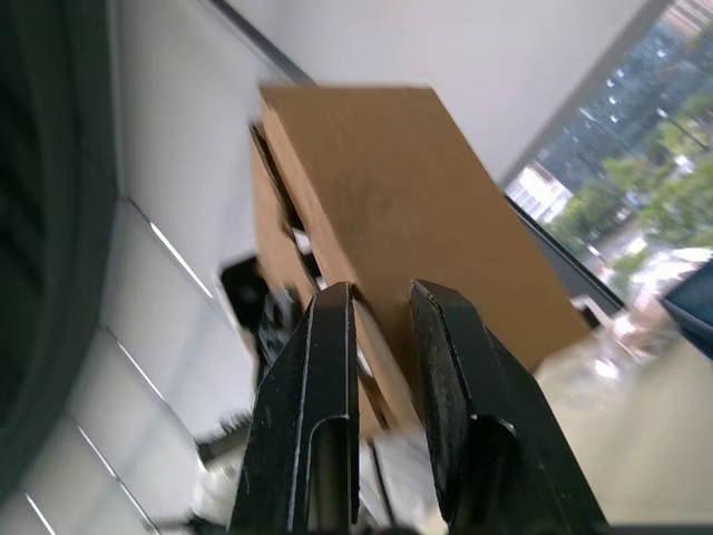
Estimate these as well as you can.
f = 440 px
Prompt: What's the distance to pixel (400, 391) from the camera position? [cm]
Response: 10.1 cm

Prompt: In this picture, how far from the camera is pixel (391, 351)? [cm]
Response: 10.0 cm

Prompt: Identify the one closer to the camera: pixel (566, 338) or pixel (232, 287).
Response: pixel (566, 338)

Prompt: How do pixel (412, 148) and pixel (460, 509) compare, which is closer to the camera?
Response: pixel (460, 509)

